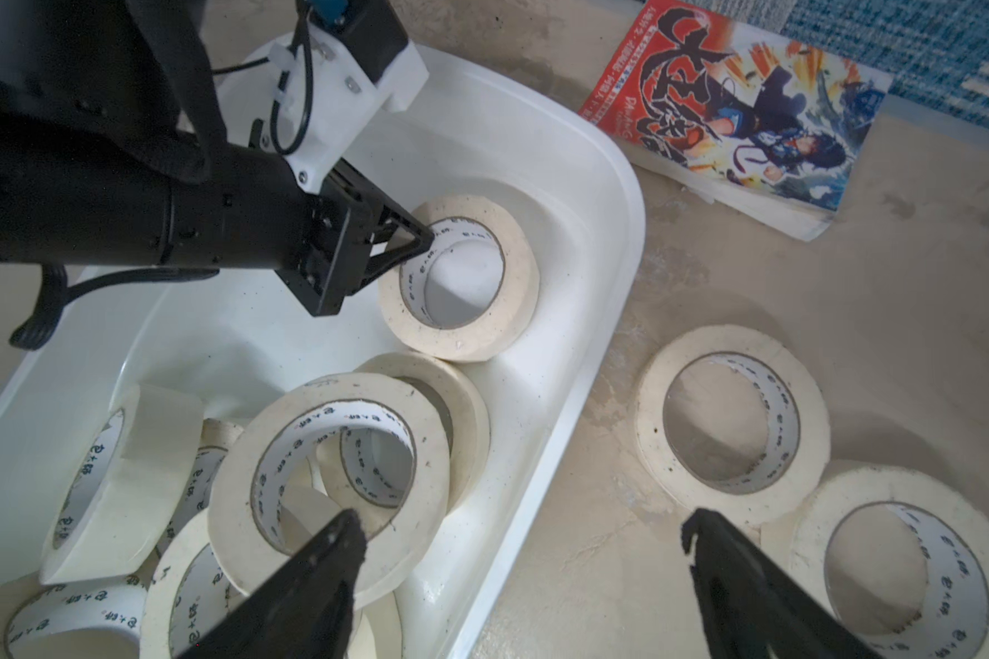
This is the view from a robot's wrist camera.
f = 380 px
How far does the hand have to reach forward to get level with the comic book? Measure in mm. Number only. 283
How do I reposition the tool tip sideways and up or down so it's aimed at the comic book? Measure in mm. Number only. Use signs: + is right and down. 172, -102
